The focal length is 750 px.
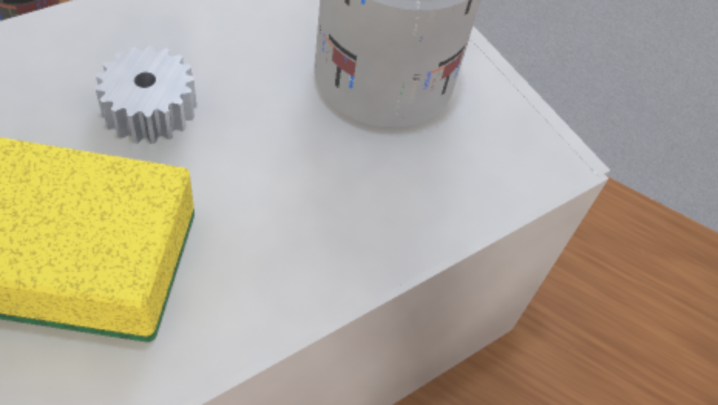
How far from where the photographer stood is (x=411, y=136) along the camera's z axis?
0.420 m

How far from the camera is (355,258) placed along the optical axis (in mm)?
375

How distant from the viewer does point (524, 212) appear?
1.313 feet

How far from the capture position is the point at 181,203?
13.47 inches

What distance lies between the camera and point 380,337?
404mm

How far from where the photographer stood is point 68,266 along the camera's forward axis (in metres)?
0.315

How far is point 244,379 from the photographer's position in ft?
1.106
